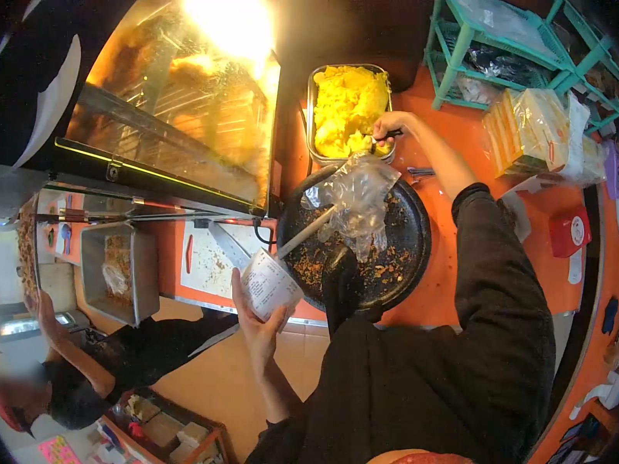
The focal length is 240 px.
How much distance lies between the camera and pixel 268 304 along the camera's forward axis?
0.340m

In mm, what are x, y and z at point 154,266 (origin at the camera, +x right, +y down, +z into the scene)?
(-532, 116, 689)

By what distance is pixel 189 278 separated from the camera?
2.184 feet

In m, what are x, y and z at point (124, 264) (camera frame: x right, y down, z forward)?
(-0.739, 0.124, 0.731)

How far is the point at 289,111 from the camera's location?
2.019 ft

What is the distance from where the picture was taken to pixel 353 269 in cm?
53.1

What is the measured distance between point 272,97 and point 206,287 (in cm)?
55.1

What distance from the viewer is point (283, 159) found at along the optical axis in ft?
2.047

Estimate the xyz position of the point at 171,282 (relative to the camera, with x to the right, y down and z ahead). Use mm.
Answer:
(-457, 163, 684)

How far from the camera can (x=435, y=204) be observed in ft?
1.729

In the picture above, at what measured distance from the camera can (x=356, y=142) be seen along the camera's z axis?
516 mm

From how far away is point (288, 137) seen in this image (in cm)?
61.9

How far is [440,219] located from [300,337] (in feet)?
3.844

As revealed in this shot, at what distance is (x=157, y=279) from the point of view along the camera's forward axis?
2.249 ft
